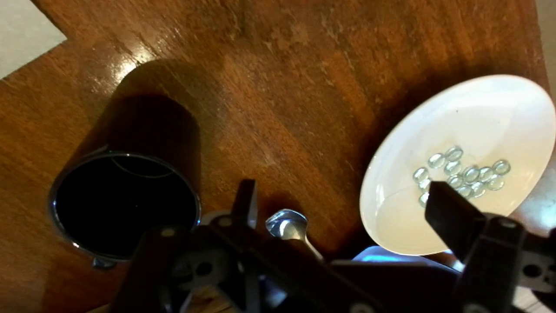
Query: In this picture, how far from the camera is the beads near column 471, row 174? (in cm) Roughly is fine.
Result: 35 cm
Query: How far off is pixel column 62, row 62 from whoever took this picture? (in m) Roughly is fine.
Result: 0.23 m
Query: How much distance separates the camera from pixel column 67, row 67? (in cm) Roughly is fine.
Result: 23 cm
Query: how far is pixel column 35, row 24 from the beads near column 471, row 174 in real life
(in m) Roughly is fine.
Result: 0.41 m
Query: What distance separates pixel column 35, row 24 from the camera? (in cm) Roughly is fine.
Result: 21 cm
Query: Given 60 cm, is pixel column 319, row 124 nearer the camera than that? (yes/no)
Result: Yes
